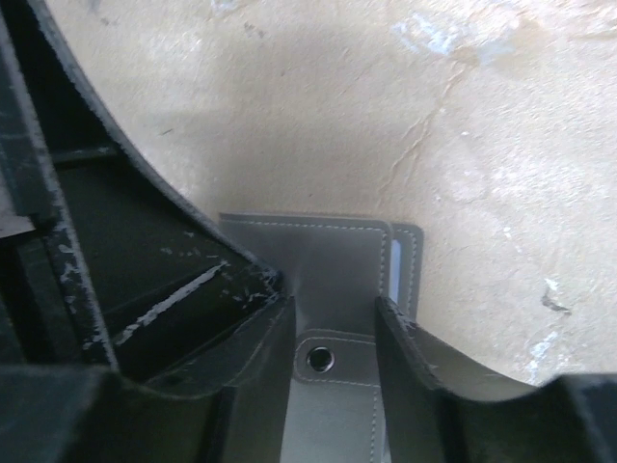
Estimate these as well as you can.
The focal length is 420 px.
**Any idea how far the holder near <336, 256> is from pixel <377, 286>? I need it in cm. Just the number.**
2

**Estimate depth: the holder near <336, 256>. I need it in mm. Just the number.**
153

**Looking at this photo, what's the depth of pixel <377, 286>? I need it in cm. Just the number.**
15

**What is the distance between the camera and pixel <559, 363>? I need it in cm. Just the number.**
16

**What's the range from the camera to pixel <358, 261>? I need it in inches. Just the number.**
6

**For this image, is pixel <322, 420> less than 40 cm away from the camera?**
yes

